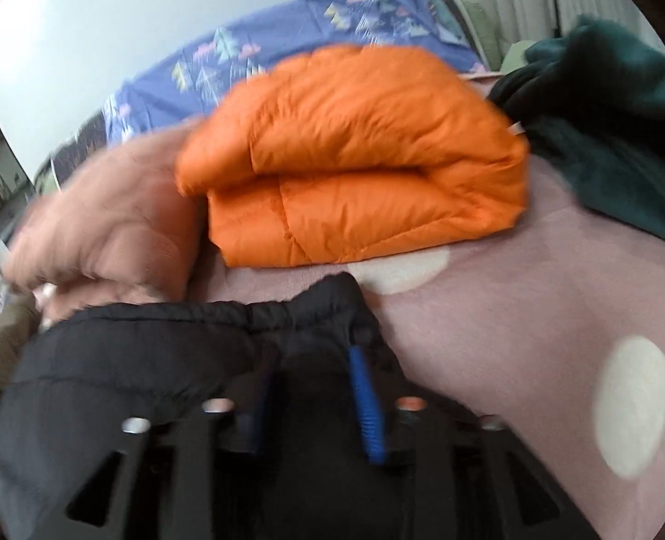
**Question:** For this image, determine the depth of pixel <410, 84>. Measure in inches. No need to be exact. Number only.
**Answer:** 5

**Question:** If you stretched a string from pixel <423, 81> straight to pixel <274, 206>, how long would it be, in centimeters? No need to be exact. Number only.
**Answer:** 13

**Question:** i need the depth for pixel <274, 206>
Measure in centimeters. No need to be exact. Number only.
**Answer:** 18

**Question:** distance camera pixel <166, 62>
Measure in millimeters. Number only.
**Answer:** 755

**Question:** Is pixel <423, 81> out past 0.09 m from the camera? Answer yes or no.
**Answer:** Yes.

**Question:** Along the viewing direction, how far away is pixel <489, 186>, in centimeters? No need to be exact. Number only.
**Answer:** 14

